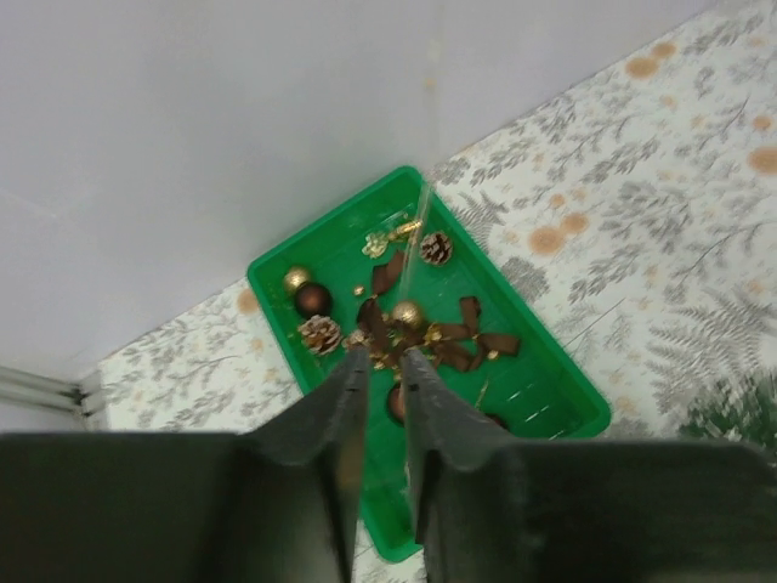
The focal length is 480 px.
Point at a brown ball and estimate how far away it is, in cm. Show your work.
Position in the image: (313, 300)
Edge pixels: (294, 302), (331, 296)
Apparent size = √((331 - 294)² + (302 - 296)²) = 37 px
Physical size ≈ 4.5 cm
Depth = focal length · physical size / apparent size = 480 · 4.5 / 37 = 58.4 cm
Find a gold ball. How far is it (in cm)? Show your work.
Position in the image: (406, 312)
Edge pixels: (394, 305), (424, 321)
Apparent size = √((424 - 394)² + (321 - 305)²) = 34 px
Physical size ≈ 3.8 cm
Depth = focal length · physical size / apparent size = 480 · 3.8 / 34 = 53.6 cm
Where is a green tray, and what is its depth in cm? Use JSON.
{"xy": [540, 394], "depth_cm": 49.3}
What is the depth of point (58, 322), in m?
0.563
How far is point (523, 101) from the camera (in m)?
0.626
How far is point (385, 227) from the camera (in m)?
0.619
